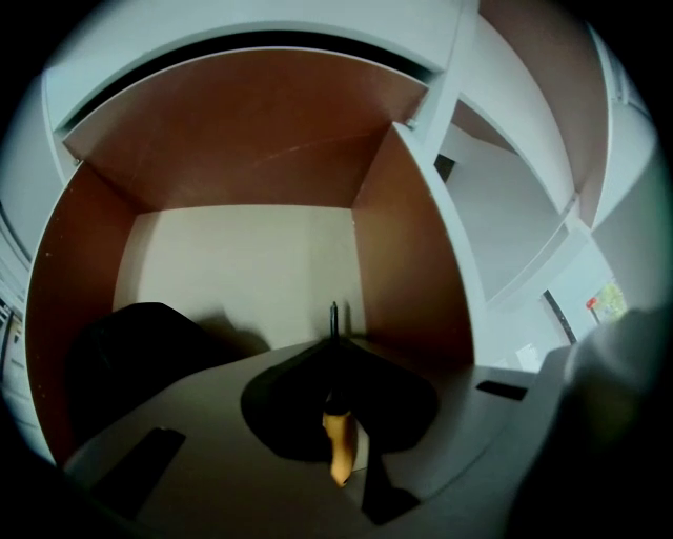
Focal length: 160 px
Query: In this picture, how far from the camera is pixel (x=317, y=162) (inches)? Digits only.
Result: 4.4
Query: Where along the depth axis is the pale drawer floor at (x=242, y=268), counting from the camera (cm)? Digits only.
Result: 13.1
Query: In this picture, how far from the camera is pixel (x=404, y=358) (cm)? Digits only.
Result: 7.5
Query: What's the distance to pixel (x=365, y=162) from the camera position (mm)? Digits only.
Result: 112
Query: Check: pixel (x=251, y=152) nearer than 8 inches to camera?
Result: Yes.
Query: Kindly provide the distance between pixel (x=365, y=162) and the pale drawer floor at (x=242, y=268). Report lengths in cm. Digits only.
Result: 13.8
